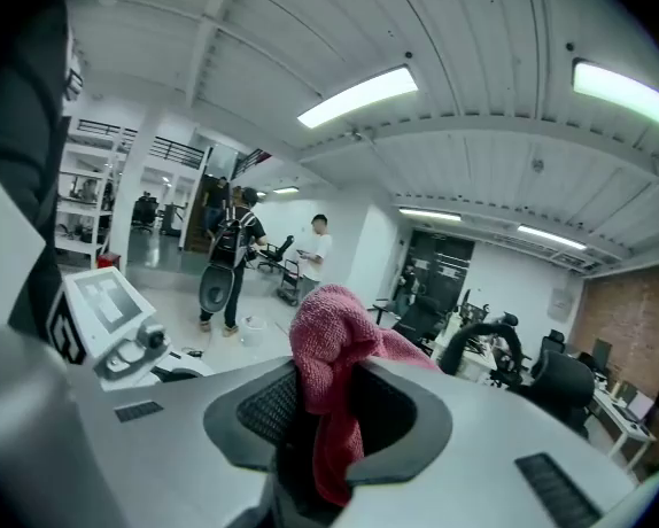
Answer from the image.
Find the depth of the cloth located at (327,336). I need it in m. Tell me briefly. -> Estimated at 0.08 metres.
Estimate depth: pixel (425,180). I need it in m. Tell me briefly. -> Around 2.69 metres.
how far away is pixel (480,349) from the camera in this shot
I need it in m. Tell me briefly. -> Its depth is about 1.21 metres.
Estimate how far from the lens pixel (204,301) is. I need it in m. Tell me briefly. -> Roughly 1.48 metres.
From the camera's point of view, is pixel (379,148) more than 3.7 metres away? True or false? -> False
